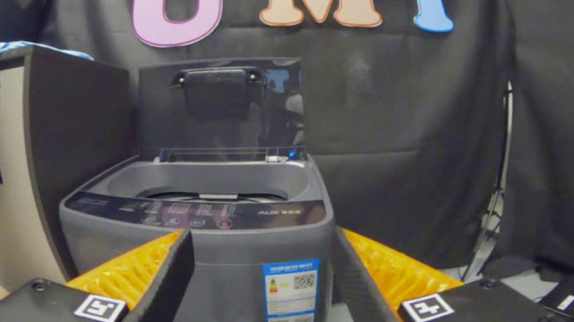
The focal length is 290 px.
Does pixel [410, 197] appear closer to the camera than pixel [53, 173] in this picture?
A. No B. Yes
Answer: A. No
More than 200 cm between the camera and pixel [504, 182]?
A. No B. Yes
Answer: A. No
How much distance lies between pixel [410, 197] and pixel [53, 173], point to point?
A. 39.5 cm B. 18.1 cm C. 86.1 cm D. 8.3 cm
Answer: C. 86.1 cm
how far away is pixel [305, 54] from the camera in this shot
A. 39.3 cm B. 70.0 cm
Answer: B. 70.0 cm
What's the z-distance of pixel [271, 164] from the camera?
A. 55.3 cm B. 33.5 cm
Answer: A. 55.3 cm
